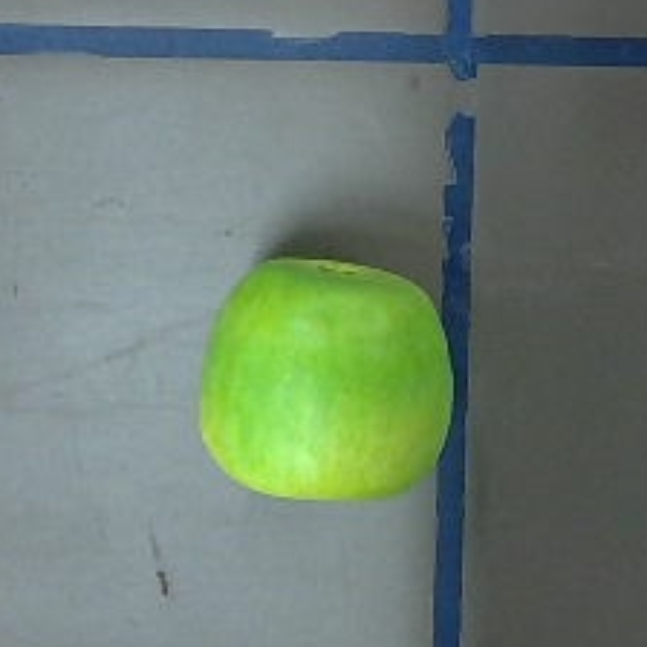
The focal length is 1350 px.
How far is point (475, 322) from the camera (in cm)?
47.4
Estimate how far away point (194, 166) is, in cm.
45.9
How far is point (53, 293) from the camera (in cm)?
46.8
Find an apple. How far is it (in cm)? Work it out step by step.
Location: (327, 374)
Edge pixels: (203, 378), (452, 378)
Apparent size = 452 - 203 = 249 px
Physical size ≈ 7.9 cm
Distance = focal length × physical size / apparent size = 1350 × 7.9 / 249 = 42.8 cm
